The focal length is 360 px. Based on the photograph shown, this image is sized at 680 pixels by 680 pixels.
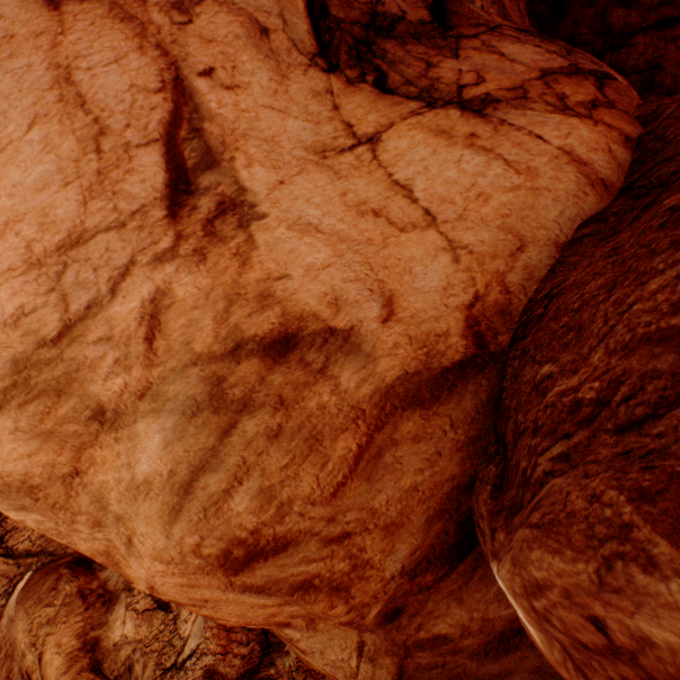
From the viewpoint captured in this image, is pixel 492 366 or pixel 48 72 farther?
pixel 48 72

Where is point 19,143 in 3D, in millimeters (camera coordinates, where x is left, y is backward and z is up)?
(4112, -4562, 2522)

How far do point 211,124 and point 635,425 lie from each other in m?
5.58

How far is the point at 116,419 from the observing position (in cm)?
469

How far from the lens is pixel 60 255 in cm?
452

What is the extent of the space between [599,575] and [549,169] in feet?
15.0

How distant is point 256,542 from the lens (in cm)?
464

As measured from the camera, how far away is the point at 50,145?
14.9 ft

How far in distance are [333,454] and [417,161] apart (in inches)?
155

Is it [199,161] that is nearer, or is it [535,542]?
[535,542]

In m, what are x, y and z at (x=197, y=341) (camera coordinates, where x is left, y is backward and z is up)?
(1.74, -4.38, -0.02)

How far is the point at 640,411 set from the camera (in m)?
2.40

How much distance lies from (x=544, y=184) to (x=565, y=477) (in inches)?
145

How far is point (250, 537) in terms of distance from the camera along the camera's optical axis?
181 inches

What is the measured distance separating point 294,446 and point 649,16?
15.9 m

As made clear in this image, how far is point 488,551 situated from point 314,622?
3904 mm

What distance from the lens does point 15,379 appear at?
4481 mm

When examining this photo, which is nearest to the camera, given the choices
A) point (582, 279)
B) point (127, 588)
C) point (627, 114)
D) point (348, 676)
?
point (582, 279)

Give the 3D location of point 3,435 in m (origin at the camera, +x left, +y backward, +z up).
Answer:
(4.27, -4.54, -1.21)

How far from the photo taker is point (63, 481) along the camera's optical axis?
5.07 meters

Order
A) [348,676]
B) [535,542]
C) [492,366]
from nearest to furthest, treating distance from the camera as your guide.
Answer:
[535,542]
[492,366]
[348,676]

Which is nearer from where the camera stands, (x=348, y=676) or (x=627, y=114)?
(x=627, y=114)

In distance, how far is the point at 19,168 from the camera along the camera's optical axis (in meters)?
4.54
